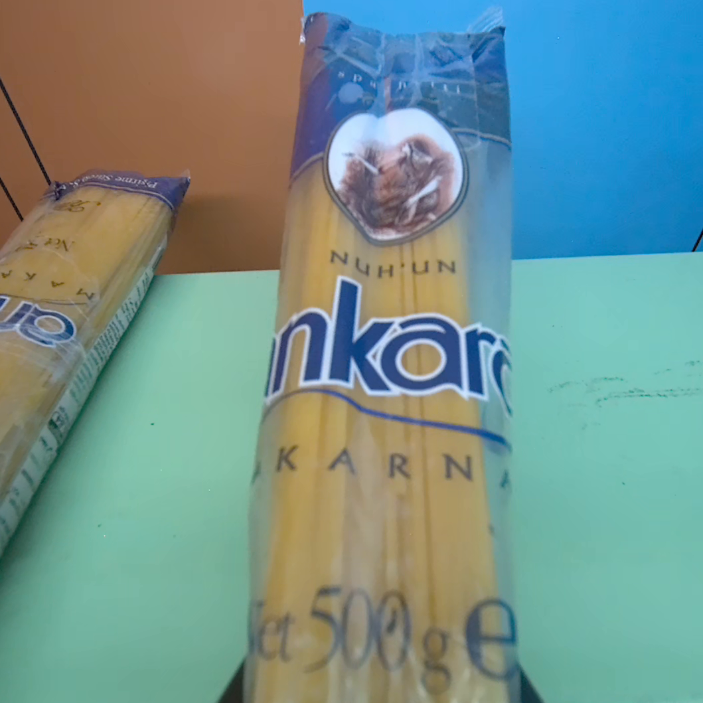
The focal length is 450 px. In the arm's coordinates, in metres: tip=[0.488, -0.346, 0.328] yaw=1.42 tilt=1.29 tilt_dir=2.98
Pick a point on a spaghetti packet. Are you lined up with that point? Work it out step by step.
Spaghetti packet: at (383, 624)
Where the gripper would land if it went straight down: (374, 637)
Gap right in the picture ≈ -0.001 m
Gap up in the picture ≈ -0.012 m, ignoring height (the point only appears above the landing spot because of the viewpoint)
Picture right, in the arm's axes = (cos(yaw), sin(yaw)) = (cos(1.42), sin(1.42)) = (0.150, 0.989)
Picture up, in the arm's axes = (-sin(yaw), cos(yaw)) = (-0.989, 0.150)
Move = gap right · picture right + gap up · picture up = -0.001 · (0.150, 0.989) + (-0.012) · (-0.989, 0.150) = (0.012, -0.003) m
Goal = tip + move = (0.488, -0.346) + (0.012, -0.003) = (0.500, -0.349) m
Length of the move = √(0.012² + (-0.003)²) = 0.012 m
Lined up (within 0.02 m)? 0.012 < 0.02, so yes
